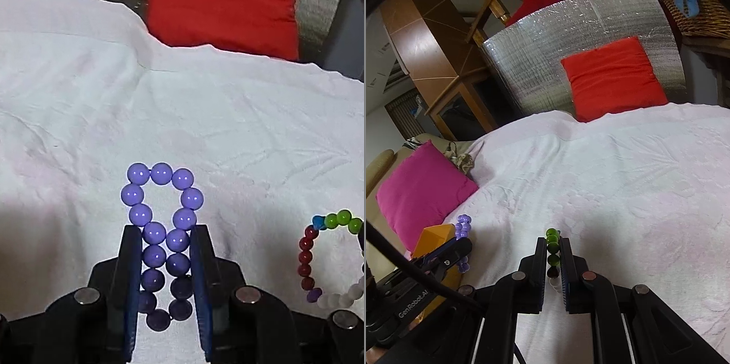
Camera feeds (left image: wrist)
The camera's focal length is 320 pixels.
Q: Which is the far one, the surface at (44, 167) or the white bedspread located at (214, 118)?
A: white bedspread located at (214, 118)
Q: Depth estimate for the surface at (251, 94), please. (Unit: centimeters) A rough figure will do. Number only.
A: 48
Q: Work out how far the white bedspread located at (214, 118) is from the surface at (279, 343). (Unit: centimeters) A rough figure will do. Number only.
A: 37
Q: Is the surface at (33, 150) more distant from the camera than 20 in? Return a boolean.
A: False
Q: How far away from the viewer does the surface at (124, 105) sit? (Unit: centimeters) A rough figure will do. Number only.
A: 40
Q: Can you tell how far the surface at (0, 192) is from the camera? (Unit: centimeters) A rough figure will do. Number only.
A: 26
